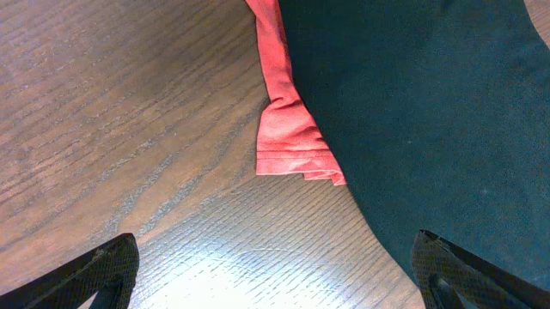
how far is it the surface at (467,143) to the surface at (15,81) 36.3 centimetres
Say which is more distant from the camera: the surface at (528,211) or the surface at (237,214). the surface at (528,211)
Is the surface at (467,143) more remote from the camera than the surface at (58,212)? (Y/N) Y
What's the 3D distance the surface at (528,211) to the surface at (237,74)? 28.9 centimetres
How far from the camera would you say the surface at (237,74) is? 22.0 centimetres
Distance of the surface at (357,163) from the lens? 23.1 centimetres
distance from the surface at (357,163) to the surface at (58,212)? 23.2 centimetres
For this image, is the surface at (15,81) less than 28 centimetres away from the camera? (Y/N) Y
